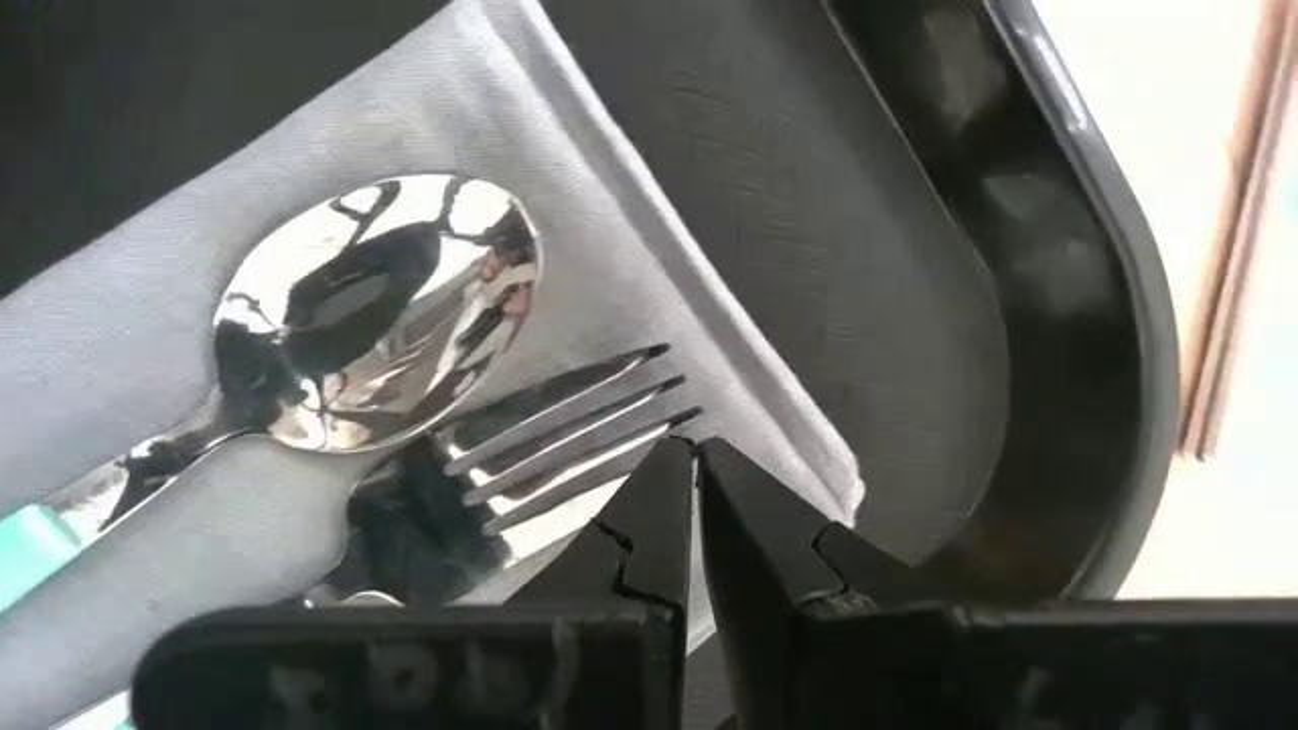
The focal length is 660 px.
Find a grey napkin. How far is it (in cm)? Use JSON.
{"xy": [471, 102], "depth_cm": 11.3}
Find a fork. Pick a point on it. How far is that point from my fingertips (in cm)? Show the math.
Where the fingertips would meet: at (707, 473), depth: about 10.9 cm
Fork: at (501, 483), depth: about 11.7 cm
Forward = object depth - fingertip depth = 11.7 - 10.9 = 0.8 cm
Right of the fingertips: about -3.6 cm
Down from the fingertips: about 0.3 cm
Straight-line distance = sqrt(forward^2 + right^2 + down^2) = sqrt(0.8^2 + (-3.6)^2 + 0.3^2) = 3.7 cm
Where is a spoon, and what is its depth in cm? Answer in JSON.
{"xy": [376, 301], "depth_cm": 10.8}
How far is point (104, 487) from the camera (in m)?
0.104
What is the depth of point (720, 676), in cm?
12.9
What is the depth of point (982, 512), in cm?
14.1
